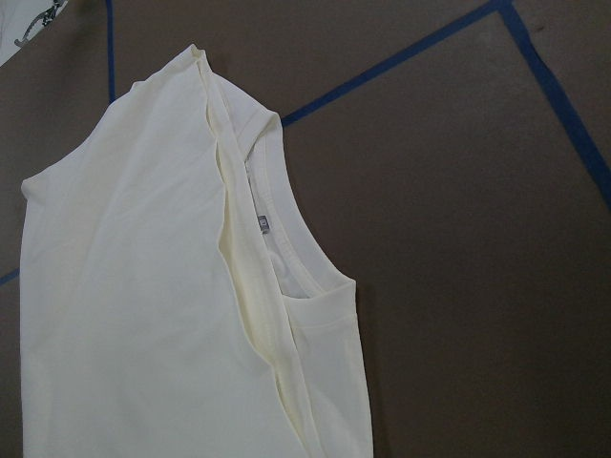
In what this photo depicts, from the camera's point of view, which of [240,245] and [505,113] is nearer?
[505,113]

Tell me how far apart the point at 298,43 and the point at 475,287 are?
268mm

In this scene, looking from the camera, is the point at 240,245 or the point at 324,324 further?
the point at 240,245

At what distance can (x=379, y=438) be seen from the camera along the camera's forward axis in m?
0.27

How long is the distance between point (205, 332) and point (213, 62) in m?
0.28

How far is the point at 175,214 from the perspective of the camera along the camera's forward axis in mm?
411

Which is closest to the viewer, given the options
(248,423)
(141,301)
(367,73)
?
(248,423)

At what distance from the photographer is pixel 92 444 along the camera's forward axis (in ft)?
1.23

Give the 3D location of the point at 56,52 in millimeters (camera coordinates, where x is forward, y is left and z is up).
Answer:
(636, 362, 253)

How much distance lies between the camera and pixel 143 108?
488 millimetres

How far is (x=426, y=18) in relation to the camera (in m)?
0.34

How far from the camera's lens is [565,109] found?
271mm

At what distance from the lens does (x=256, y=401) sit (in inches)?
12.30

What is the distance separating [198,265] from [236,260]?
0.04 m

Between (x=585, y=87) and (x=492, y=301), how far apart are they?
5.65 inches

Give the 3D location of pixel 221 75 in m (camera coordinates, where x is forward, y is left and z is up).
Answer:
(0.442, 0.085, 0.152)

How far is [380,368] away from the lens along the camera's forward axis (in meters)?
0.28

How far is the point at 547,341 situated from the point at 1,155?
0.70m

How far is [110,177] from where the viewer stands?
476mm

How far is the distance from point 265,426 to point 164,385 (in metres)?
0.10

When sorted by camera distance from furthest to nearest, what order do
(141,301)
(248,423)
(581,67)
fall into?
(141,301) > (248,423) > (581,67)

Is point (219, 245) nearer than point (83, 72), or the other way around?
point (219, 245)

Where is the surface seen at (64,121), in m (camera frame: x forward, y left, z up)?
(0.567, 0.312, 0.137)
